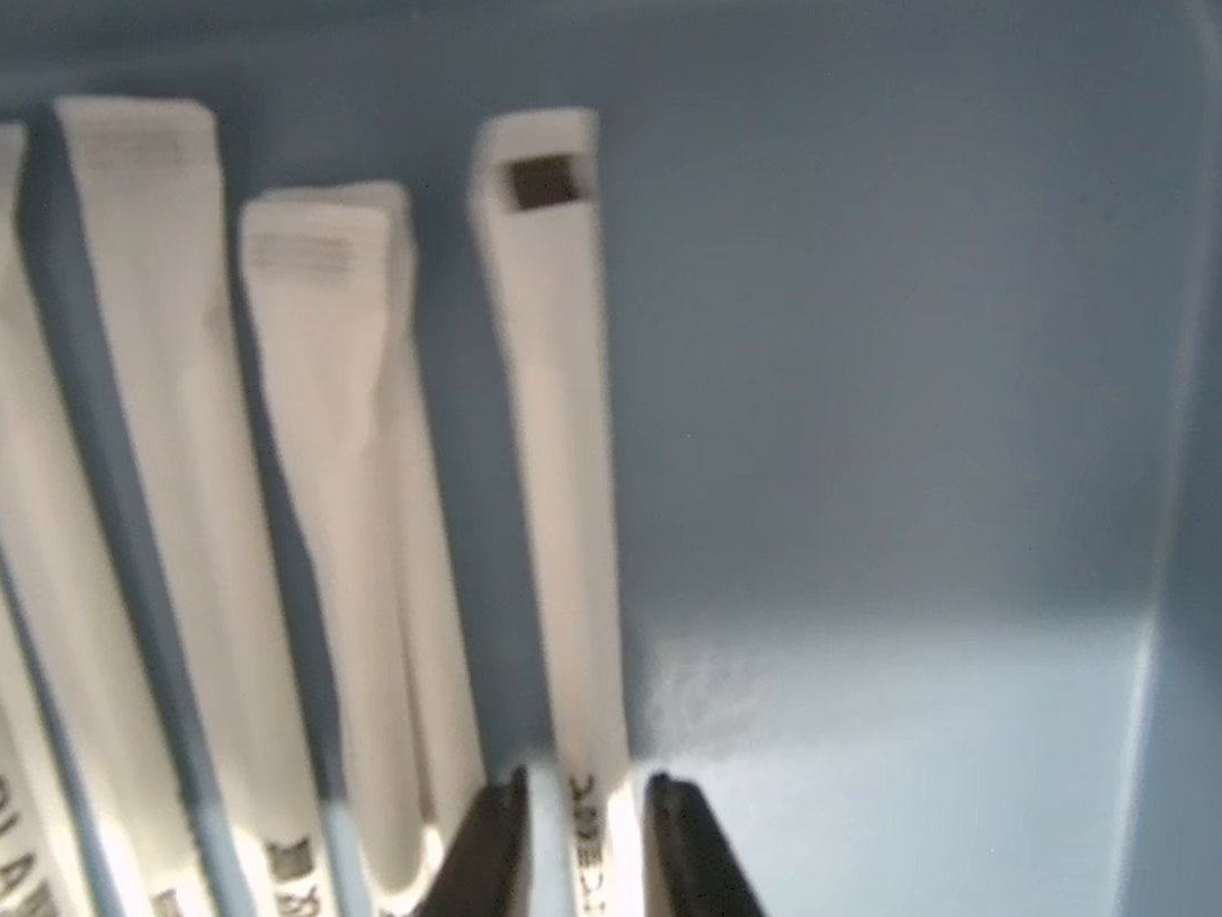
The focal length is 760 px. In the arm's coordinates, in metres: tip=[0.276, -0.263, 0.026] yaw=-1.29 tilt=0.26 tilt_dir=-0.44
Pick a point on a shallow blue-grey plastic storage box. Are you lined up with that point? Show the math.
Shallow blue-grey plastic storage box: at (1106, 88)
Going straight down, the gripper lands at: (565, 823)
Gap right in the picture ~ 0.057 m
Gap up in the picture ~ 0.083 m
Picture right, in the arm's axes = (cos(yaw), sin(yaw)) = (cos(-1.29), sin(-1.29)) = (0.277, -0.961)
Picture up, in the arm's axes = (-sin(yaw), cos(yaw)) = (0.961, 0.277)
Move = gap right * picture right + gap up * picture up = 0.057 * (0.277, -0.961) + 0.083 * (0.961, 0.277) = (0.096, -0.032) m
Target = tip + move = (0.276, -0.263) + (0.096, -0.032) = (0.372, -0.295) m
Distance to move = sqrt(0.096**2 + (-0.032)**2) = 0.101 m
Lined up (within 0.02 m)? 0.101 >= 0.02, so no
